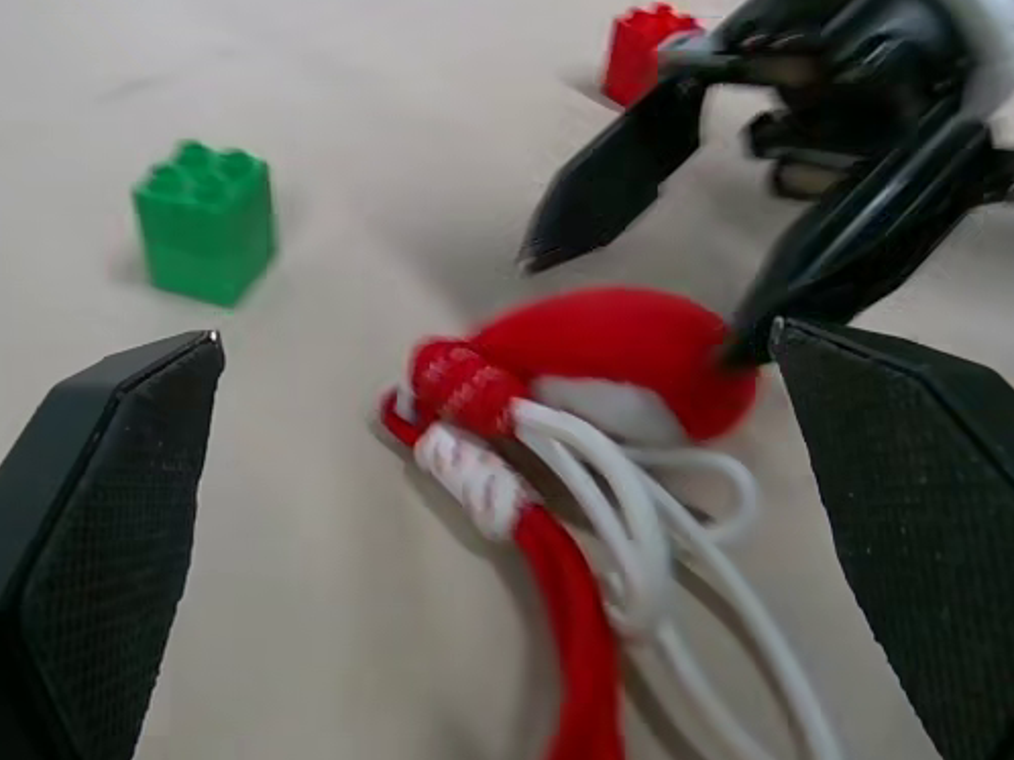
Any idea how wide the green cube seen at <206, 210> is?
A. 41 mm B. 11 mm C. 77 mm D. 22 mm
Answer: A
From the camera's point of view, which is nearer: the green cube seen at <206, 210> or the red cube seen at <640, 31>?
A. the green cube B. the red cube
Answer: A
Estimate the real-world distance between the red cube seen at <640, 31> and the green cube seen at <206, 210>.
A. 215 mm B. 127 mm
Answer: A
